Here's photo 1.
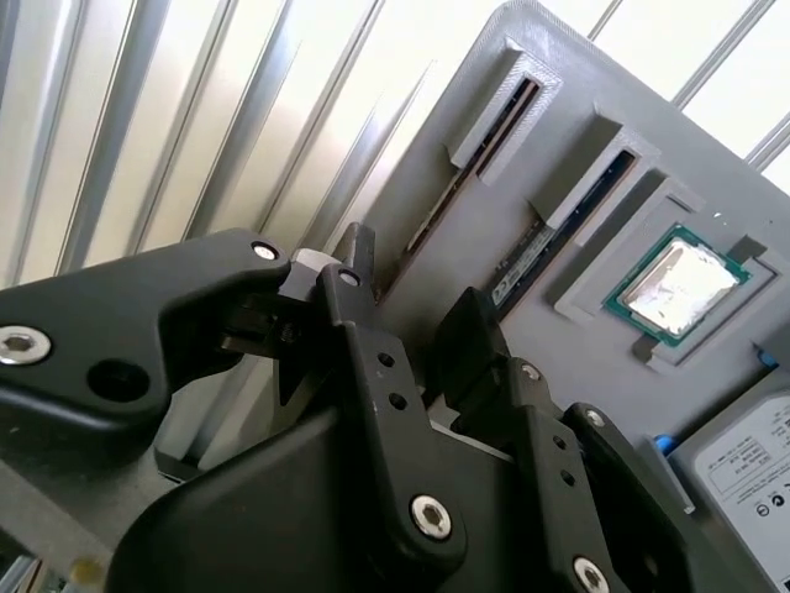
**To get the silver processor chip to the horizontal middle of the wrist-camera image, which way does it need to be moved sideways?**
Left.

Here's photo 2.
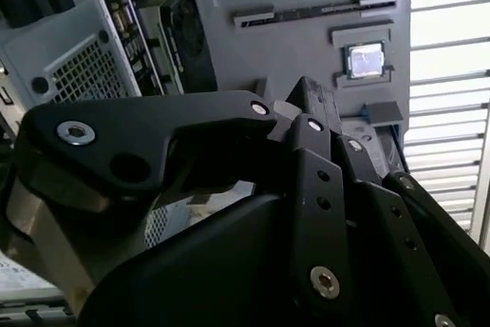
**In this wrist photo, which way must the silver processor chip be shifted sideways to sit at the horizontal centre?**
Left.

